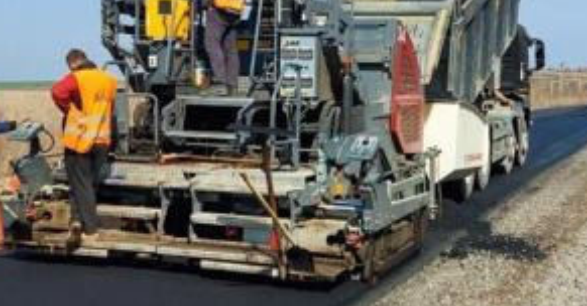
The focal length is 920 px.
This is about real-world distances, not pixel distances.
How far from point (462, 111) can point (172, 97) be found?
11.7 feet

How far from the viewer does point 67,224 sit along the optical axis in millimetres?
6317

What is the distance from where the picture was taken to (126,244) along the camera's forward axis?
610cm

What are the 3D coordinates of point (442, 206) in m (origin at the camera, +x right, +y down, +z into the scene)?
(1.55, 0.55, 9.54)

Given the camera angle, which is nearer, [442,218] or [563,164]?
[442,218]

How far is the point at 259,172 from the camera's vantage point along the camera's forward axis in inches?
238

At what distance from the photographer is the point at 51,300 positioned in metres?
5.51

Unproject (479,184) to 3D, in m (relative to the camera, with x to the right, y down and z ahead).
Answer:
(2.16, 0.36, 10.66)

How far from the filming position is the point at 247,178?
5818 mm

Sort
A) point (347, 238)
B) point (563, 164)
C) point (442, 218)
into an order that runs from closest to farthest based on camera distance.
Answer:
point (347, 238), point (442, 218), point (563, 164)

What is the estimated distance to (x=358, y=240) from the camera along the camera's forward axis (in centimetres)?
562

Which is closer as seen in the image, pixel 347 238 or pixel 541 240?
pixel 347 238

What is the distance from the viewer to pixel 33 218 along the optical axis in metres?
6.39

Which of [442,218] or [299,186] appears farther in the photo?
[442,218]

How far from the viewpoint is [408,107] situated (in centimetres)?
747

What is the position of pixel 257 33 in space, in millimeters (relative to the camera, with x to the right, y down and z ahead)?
(-264, -875, 6678)

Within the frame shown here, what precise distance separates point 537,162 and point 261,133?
9.16m

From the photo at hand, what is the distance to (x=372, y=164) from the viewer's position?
20.7 feet

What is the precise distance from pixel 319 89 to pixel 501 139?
590 centimetres

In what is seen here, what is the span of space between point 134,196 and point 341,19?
77.2 inches

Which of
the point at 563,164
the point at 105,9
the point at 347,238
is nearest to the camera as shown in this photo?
the point at 347,238

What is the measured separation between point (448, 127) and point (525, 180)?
3.42 meters

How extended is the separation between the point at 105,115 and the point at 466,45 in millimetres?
4806
